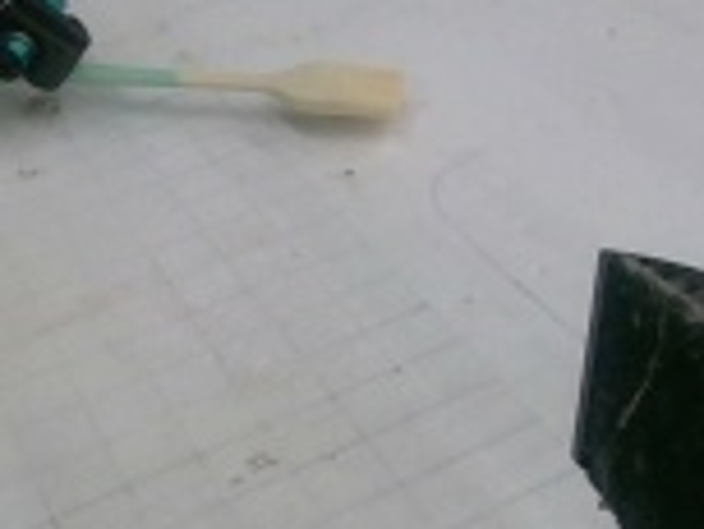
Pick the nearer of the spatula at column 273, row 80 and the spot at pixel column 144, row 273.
spot at pixel column 144, row 273

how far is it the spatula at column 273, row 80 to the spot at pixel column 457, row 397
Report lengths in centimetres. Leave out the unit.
18

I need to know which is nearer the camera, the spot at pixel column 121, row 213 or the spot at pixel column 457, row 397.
spot at pixel column 457, row 397

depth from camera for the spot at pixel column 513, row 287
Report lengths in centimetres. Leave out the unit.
36

